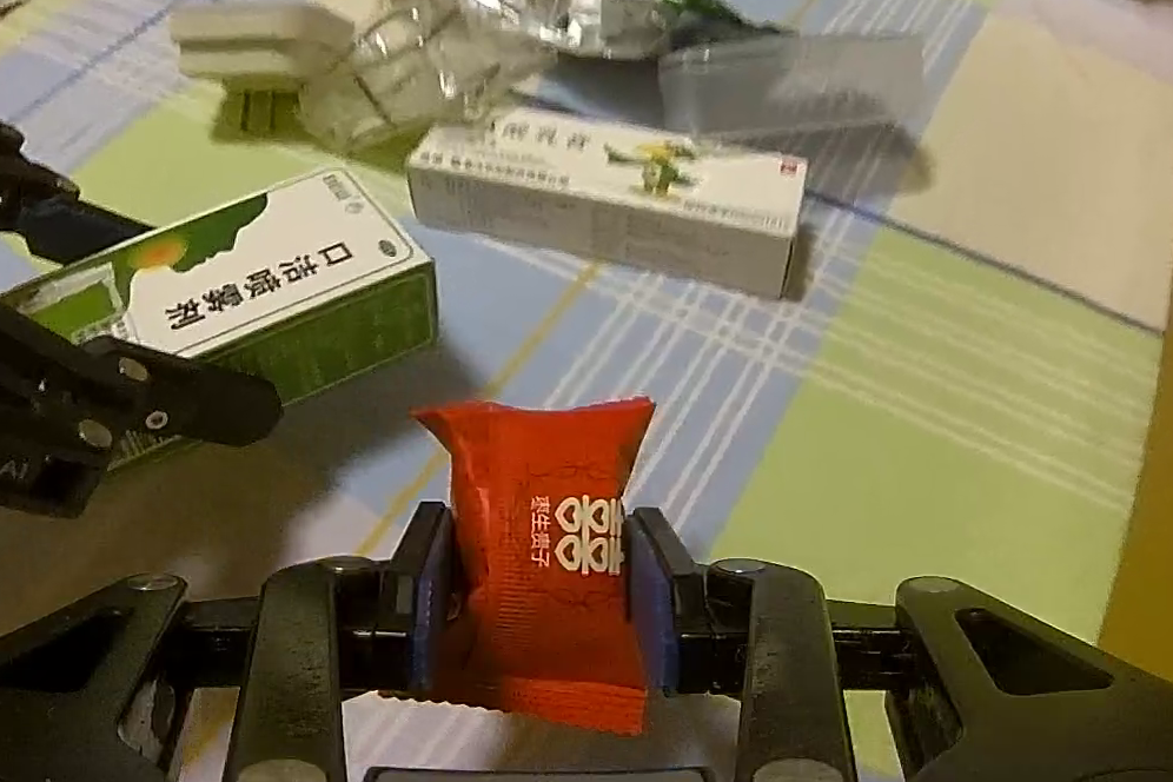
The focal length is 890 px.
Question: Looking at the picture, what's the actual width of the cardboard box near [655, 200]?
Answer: Approx. 4.5 centimeters

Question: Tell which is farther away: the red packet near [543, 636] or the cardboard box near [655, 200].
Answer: The cardboard box

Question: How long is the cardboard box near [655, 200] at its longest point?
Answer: Approx. 12.4 centimeters

